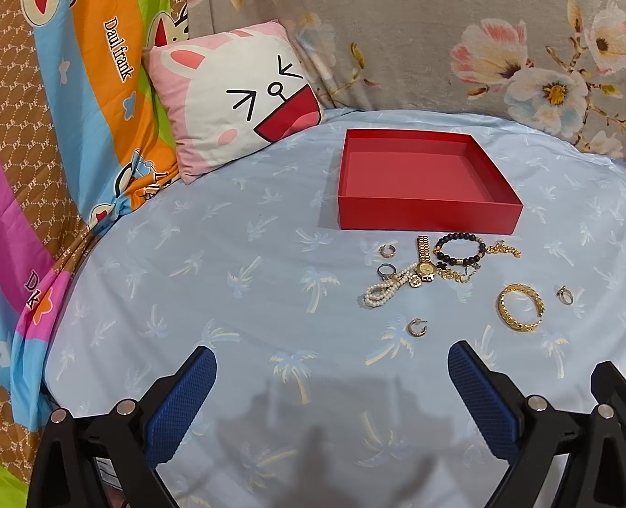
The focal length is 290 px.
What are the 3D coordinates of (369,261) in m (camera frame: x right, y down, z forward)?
(0.063, 0.009, 0.317)

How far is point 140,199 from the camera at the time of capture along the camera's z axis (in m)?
0.49

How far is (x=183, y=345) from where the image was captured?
0.26m

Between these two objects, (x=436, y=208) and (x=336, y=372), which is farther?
(x=436, y=208)

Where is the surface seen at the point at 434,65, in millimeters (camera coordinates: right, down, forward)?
(265, -430, 497)

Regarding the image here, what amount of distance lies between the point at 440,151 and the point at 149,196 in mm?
583

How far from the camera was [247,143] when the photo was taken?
0.54 m

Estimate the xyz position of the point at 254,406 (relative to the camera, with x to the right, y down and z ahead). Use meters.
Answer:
(-0.051, 0.129, 0.213)

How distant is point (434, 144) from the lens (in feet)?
1.57

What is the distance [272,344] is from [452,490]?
20.6 centimetres

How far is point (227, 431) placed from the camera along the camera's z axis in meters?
0.20

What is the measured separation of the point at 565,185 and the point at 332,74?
0.59m

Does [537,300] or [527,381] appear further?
[537,300]

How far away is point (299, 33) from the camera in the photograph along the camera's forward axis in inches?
22.28

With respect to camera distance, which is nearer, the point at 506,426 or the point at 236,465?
the point at 506,426

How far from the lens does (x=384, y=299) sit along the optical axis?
27.1 centimetres

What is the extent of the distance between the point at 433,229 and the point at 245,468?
1.087 feet

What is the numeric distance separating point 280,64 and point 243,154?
22.5 centimetres

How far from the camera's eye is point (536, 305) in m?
0.24

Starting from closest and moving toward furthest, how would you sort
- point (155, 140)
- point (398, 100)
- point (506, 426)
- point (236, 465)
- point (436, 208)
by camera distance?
point (506, 426)
point (236, 465)
point (436, 208)
point (155, 140)
point (398, 100)

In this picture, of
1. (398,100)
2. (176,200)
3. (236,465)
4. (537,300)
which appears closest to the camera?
(236,465)

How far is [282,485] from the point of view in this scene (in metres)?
0.16

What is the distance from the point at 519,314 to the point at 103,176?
0.69 metres
